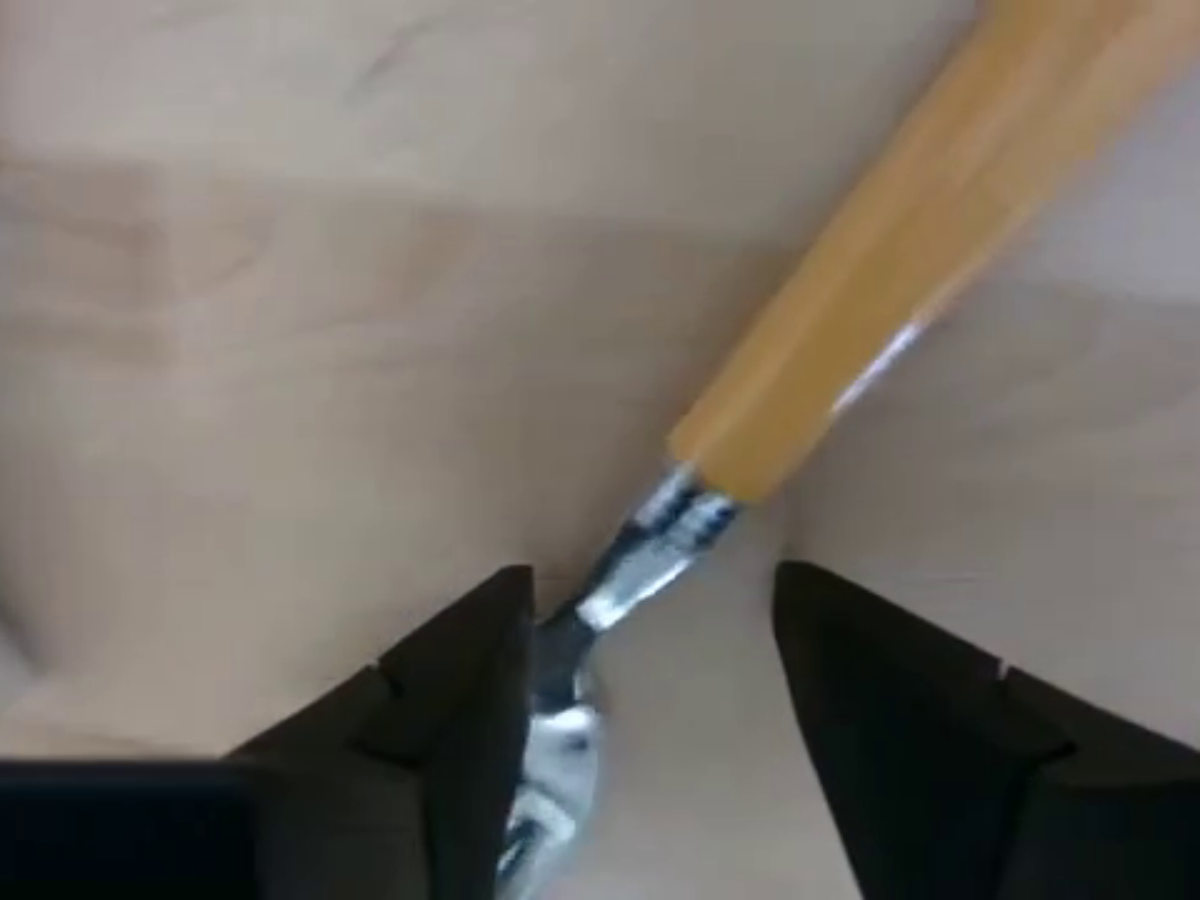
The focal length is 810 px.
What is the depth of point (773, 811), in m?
0.118
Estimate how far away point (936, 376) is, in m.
0.096
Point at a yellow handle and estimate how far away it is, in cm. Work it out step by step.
Pixel: (1061, 63)
Edge pixels: (880, 160), (985, 261)
Size in pixels = sqrt((985 - 880)^2 + (261 - 160)^2) = 146 px
Real size ≈ 1.5 cm
Distance = focal length * real size / size in pixels = 810 * 1.5 / 146 = 8.3 cm
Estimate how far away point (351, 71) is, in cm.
9.0
